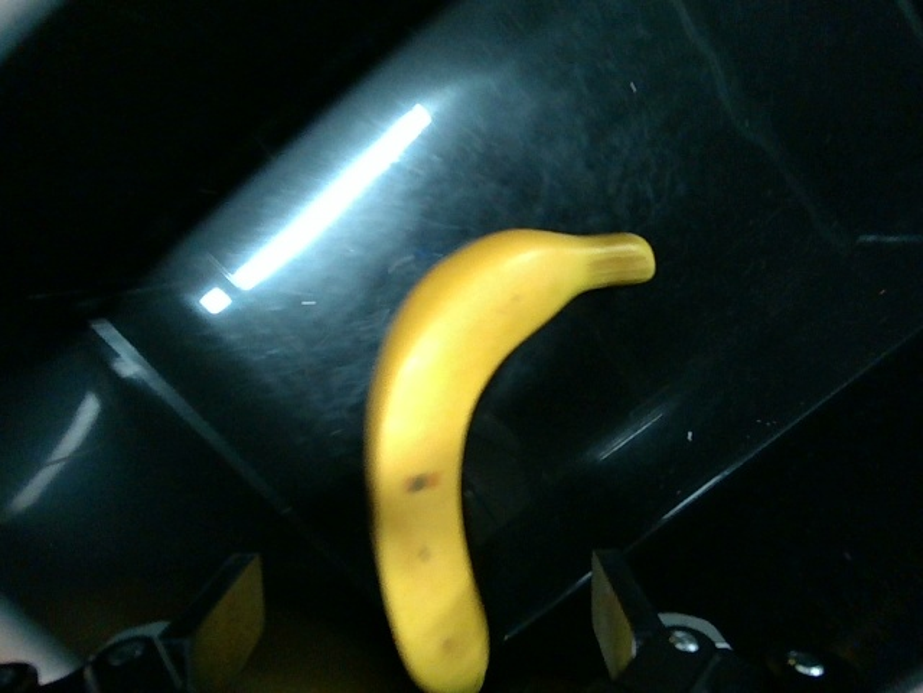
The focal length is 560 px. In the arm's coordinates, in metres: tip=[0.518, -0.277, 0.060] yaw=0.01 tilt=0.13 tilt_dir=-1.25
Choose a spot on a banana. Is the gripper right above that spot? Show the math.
Banana: at (433, 464)
Where the gripper would land: (432, 519)
Error right in the image: about 0.000 m
Error up in the image: about 0.020 m
Image right, in the arm's axes = (cos(yaw), sin(yaw)) = (cos(0.01), sin(0.01)) = (1.000, 0.010)
Image up, in the arm's axes = (-sin(yaw), cos(yaw)) = (-0.010, 1.000)
Move = error right * image right + error up * image up = 0.000 * (1.000, 0.010) + 0.020 * (-0.010, 1.000) = (0.000, 0.020) m
Target = tip + move = (0.518, -0.277) + (0.000, 0.020) = (0.518, -0.257) m
Distance to move = sqrt(0.000^2 + 0.020^2) = 0.02000 m
Lined up (within 0.02 m)? 0.02000 >= 0.02, so no
